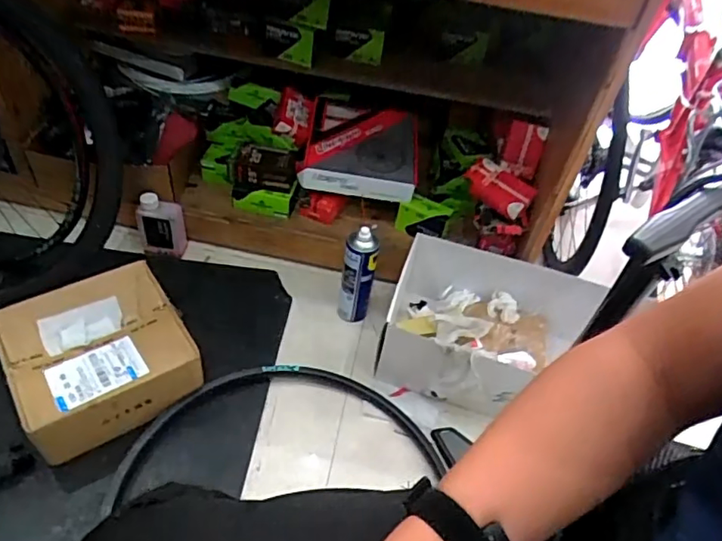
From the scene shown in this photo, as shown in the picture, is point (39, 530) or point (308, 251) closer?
point (39, 530)

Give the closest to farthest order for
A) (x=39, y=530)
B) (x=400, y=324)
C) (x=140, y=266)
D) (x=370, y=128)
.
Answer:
(x=39, y=530), (x=140, y=266), (x=400, y=324), (x=370, y=128)

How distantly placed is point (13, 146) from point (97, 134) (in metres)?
0.255

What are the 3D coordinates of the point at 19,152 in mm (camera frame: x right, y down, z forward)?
(-727, -252, 1180)

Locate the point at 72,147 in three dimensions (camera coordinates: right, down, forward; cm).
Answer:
(-56.5, -24.1, 108.8)

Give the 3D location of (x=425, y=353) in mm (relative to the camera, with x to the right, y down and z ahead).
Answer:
(115, 148, 991)

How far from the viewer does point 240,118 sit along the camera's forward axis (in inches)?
51.70

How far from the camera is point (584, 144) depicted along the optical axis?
1.030 meters

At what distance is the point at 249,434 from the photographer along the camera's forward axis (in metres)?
1.018

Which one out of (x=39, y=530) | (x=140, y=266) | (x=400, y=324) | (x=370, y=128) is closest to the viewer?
(x=39, y=530)

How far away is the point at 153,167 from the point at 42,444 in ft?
1.910

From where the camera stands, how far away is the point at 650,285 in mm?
605

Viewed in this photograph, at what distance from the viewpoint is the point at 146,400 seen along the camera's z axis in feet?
3.100

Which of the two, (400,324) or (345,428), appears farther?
(400,324)

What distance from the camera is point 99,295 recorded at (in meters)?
1.013

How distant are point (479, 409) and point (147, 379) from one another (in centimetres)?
62.6

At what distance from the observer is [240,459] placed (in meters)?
0.995

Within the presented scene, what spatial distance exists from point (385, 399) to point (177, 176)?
0.702 m

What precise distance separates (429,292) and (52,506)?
2.684ft

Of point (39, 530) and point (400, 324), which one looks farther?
point (400, 324)

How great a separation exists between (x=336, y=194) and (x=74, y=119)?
1.757 ft

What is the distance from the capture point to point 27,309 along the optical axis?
0.959 meters

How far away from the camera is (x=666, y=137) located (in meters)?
1.424
